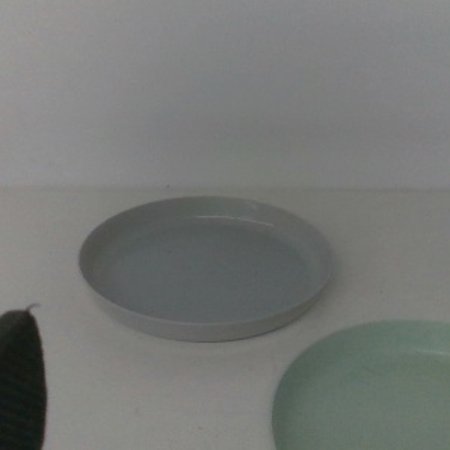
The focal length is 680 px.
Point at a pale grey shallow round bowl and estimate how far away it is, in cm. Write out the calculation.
Position in the image: (204, 268)
Opposite edges: (80, 268), (331, 268)
Span in the image = 331 - 80 = 251 px
Actual span ≈ 18.8 cm
Depth = focal length × actual span / span in the image = 680 × 18.8 / 251 = 50.9 cm
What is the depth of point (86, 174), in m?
0.657
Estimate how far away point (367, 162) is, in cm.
66.6
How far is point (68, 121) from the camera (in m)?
0.633
